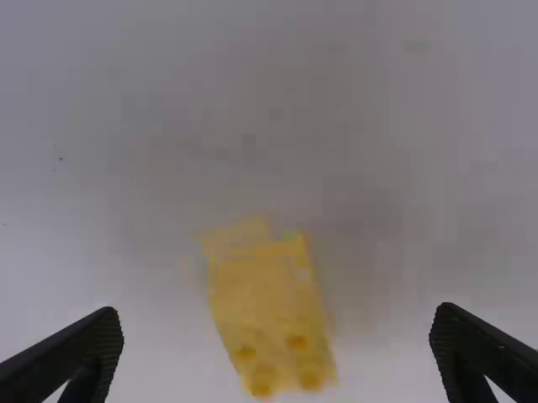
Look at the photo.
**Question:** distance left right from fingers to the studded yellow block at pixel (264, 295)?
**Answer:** left by 0.004 m

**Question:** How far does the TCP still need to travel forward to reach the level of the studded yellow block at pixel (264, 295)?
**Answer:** 0.014 m

